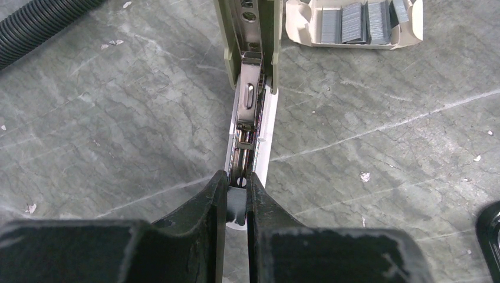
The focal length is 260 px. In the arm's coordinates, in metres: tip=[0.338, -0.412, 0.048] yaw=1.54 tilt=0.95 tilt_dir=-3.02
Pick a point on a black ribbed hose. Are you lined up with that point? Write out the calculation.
Black ribbed hose: at (42, 17)
Going straight down, the gripper lands at: (250, 169)
Error right in the picture ≈ -0.160 m
Error up in the picture ≈ 0.114 m
Picture right, in the arm's axes = (cos(yaw), sin(yaw)) = (cos(1.54), sin(1.54)) = (0.031, 1.000)
Picture up, in the arm's axes = (-sin(yaw), cos(yaw)) = (-1.000, 0.031)
Move = error right × picture right + error up × picture up = -0.160 × (0.031, 1.000) + 0.114 × (-1.000, 0.031) = (-0.119, -0.156) m
Goal = tip + move = (0.338, -0.412) + (-0.119, -0.156) = (0.219, -0.568) m
Distance to move = √((-0.119)² + (-0.156)²) = 0.196 m
Lined up (within 0.02 m)? 0.196 ≥ 0.02, so no
